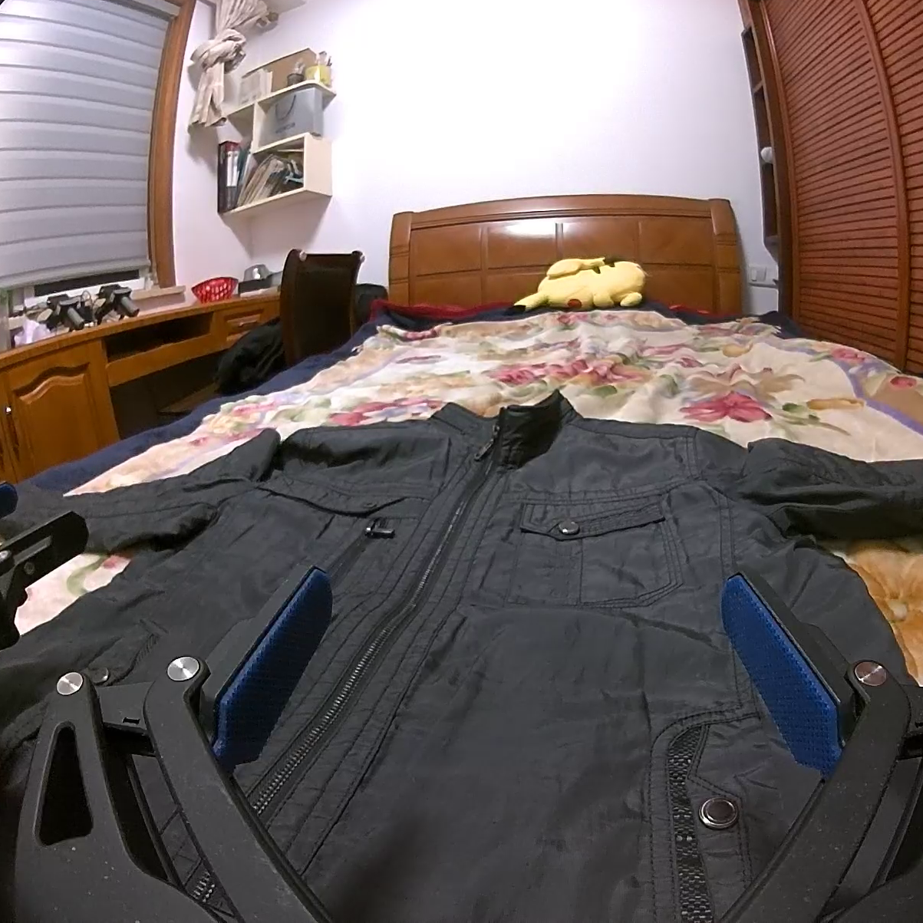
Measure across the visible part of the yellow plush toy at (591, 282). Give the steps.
Actual span ≈ 38.0 cm
Edge pixels: (539, 284), (643, 281)
Span in the image = √((643 - 539)² + (284 - 281)²) = 104 px
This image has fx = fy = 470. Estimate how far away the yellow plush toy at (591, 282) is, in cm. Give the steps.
Depth = focal length · actual span / span in the image = 470 · 38.0 / 104 = 171.7 cm
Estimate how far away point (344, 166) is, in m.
1.881
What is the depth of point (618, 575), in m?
0.287
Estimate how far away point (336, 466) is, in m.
0.470
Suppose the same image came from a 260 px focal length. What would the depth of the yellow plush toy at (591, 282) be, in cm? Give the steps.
Depth = focal length · actual span / span in the image = 260 · 38.0 / 104 = 95.0 cm
